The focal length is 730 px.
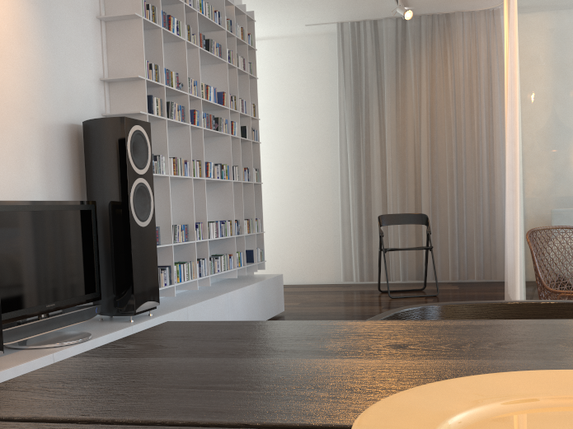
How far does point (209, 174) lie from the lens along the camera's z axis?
4916mm

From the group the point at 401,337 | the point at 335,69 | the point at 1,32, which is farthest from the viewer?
the point at 335,69

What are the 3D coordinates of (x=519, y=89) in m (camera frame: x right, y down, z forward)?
(1.42, -0.77, 4.40)

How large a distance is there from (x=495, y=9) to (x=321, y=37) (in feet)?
6.20

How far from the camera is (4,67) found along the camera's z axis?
3.27 m

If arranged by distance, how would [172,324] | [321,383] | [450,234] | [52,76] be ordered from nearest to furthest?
[321,383] < [172,324] < [52,76] < [450,234]

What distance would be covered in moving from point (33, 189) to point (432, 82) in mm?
4963

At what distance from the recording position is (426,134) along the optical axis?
24.4 feet

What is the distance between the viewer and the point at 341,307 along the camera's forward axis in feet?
20.3

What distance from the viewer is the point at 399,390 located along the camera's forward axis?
675 millimetres

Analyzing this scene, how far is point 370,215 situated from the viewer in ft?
25.1

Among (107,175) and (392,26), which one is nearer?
(107,175)

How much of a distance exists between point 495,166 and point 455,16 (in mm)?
1575

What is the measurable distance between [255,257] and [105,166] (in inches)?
90.2

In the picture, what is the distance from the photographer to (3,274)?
2.88 meters

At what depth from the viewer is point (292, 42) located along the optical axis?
820cm

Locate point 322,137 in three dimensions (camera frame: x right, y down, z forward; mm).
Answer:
(405, -857, 8125)

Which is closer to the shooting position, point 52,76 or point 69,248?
point 69,248

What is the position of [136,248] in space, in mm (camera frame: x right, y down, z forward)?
(-735, 168, 3642)

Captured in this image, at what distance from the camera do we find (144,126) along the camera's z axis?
3.79 m

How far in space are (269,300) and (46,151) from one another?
2471mm

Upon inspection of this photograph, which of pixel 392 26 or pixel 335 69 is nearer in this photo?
pixel 392 26

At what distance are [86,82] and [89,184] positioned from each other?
0.57 meters
